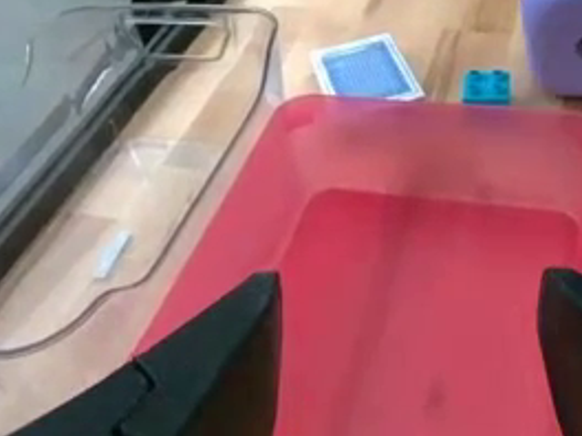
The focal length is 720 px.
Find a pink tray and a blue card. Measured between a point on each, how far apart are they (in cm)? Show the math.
Pink tray: at (411, 278), depth: about 39.5 cm
Blue card: at (364, 69), depth: about 52.2 cm
Gap across the image: about 13.6 cm
Depth gap = 52.2 - 39.5 = 12.7 cm
Total distance = sqrt(gap across the image^2 + depth gap^2) = sqrt(13.6^2 + 12.7^2) = 18.6 cm
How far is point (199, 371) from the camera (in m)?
0.072
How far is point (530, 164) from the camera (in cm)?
40.3
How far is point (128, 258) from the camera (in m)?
0.436
